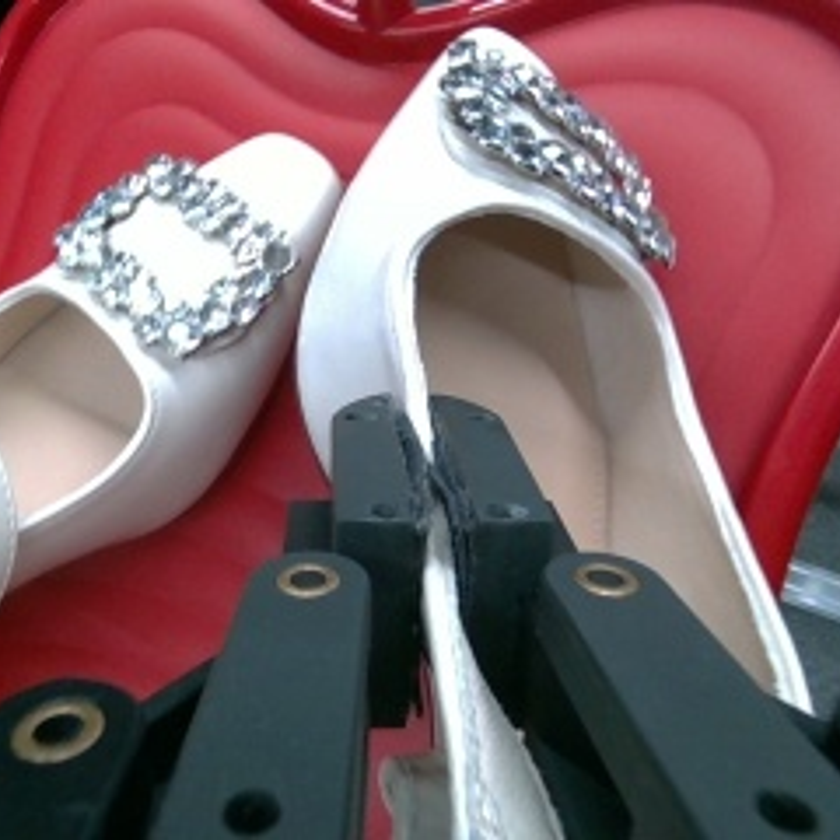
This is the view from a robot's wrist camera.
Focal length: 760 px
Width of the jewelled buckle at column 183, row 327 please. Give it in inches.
1.5 inches
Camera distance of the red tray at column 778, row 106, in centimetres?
18.1 centimetres
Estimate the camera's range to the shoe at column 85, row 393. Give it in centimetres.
20.6 centimetres
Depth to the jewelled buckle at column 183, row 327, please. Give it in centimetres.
17.1 centimetres
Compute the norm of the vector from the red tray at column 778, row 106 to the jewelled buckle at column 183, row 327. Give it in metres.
0.151 metres
